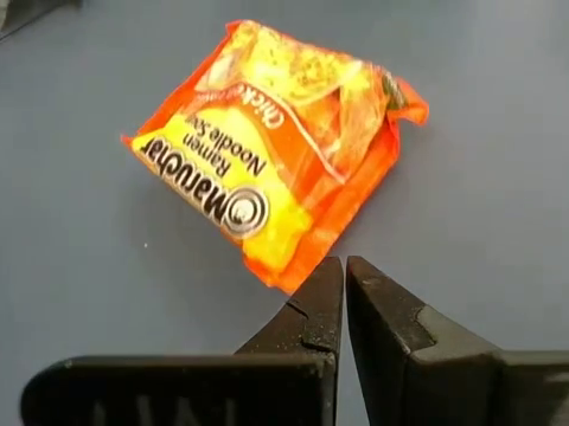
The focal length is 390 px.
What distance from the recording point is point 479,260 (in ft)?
0.52

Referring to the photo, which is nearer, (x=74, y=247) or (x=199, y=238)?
(x=199, y=238)

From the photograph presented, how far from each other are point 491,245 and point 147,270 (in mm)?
181

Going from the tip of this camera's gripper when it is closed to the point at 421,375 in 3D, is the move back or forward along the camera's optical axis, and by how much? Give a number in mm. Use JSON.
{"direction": "back", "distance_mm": 56}

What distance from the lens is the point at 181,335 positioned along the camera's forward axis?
20.0 cm

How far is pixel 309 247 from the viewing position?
0.562ft

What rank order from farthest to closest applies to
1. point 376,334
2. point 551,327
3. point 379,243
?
point 379,243
point 551,327
point 376,334

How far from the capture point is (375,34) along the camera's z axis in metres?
0.23

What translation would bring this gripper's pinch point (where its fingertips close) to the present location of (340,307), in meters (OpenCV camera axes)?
(-0.007, 0.001, -0.032)

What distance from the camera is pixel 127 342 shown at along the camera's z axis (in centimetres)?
21.1

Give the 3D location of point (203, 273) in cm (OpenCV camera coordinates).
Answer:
(-4.3, 3.3, 21.1)

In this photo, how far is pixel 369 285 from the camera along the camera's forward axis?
3.27 inches

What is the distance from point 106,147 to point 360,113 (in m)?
0.20

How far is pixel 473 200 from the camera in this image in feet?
0.56

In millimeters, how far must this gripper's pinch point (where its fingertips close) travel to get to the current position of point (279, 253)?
61

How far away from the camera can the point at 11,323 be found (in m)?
0.25

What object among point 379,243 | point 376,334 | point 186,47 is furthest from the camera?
point 186,47

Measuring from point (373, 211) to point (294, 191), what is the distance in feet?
0.14

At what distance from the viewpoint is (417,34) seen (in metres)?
0.22

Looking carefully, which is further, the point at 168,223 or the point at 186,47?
the point at 186,47

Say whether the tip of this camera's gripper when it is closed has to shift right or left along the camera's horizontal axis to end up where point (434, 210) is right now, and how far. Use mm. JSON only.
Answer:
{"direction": "right", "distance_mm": 52}

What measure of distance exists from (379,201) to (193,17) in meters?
0.23

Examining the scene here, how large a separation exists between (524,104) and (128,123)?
0.26m

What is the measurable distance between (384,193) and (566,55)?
0.375 ft

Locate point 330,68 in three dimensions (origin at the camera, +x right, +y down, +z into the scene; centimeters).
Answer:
(2.2, -7.0, 18.3)

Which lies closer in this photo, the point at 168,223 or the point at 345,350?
the point at 345,350

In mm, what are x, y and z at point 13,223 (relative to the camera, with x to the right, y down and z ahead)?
(-196, 7, 293)
